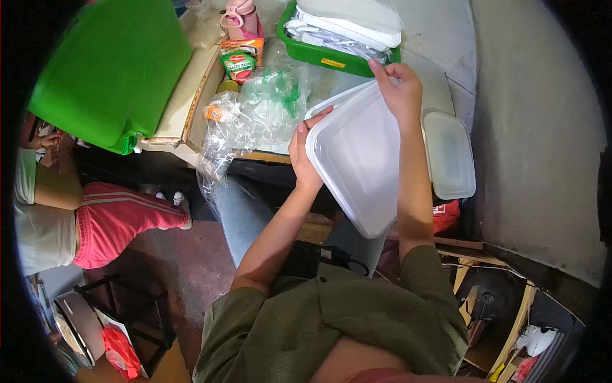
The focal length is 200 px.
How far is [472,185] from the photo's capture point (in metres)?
0.578

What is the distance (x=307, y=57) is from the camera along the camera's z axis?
1.613ft

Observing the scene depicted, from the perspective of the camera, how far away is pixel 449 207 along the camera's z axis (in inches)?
50.46

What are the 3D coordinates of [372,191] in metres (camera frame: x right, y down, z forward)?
(0.135, -0.012, 0.444)

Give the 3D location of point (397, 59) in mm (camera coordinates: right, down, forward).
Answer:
(264, -437, 470)

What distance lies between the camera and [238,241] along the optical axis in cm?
52.0

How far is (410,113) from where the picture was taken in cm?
26.8

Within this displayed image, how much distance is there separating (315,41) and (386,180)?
1.412ft

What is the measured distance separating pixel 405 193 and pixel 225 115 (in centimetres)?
45.9

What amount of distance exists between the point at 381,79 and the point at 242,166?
1.476 feet

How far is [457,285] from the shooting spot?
2.729 ft

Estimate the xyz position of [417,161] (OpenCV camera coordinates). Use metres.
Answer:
(0.179, -0.060, 0.305)

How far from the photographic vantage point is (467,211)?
1298 mm

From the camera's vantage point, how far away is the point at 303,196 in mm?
343

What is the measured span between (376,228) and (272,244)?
10.87 inches

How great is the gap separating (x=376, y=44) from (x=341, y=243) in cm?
62.7

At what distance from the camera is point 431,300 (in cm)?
21.5
